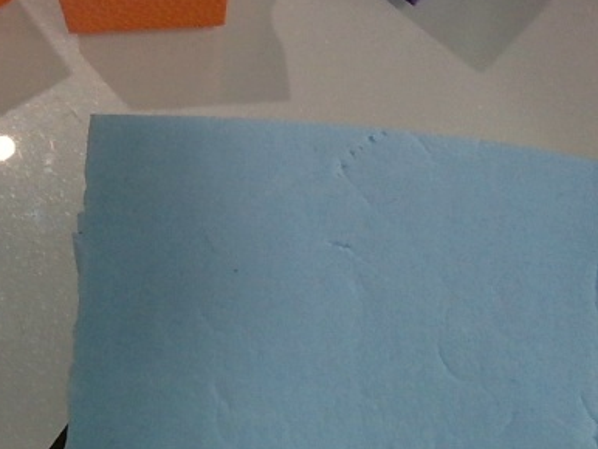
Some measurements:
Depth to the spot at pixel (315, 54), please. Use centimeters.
approximately 24.0 cm
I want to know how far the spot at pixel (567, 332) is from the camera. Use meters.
approximately 0.070 m
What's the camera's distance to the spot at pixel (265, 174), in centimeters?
approximately 6.7 cm
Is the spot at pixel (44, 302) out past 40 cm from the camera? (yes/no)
no
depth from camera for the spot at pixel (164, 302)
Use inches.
approximately 2.5 in
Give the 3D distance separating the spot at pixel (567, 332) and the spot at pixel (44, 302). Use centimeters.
approximately 17.0 cm
